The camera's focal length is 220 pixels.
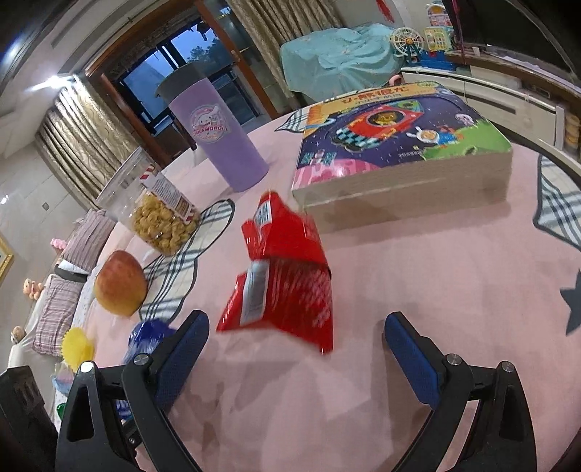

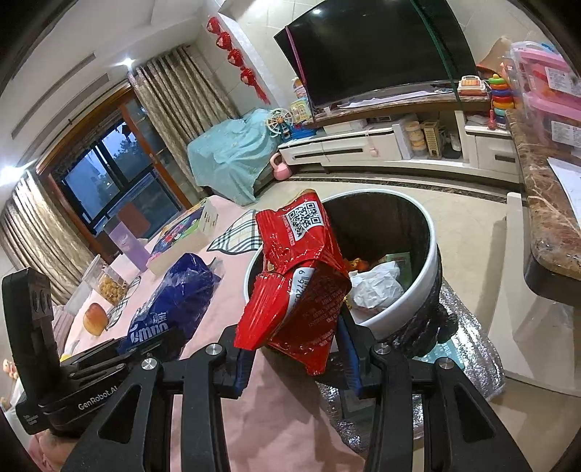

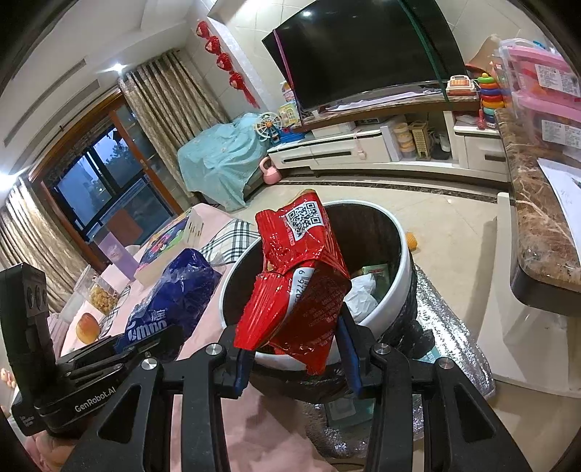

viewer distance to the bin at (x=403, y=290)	149 mm
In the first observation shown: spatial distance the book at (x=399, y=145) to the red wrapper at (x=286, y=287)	125 mm
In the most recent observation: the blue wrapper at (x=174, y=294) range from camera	147 mm
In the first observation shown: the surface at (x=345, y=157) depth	154 mm
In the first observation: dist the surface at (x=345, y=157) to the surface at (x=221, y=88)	3813 mm
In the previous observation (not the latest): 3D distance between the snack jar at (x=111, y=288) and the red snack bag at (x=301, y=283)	693 mm
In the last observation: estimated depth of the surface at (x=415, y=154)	1013 mm
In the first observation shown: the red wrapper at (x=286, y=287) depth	108 mm
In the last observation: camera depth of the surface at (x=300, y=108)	1392 mm
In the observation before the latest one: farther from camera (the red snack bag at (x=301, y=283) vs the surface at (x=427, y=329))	The surface at (x=427, y=329)
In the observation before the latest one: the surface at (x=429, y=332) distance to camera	156 mm
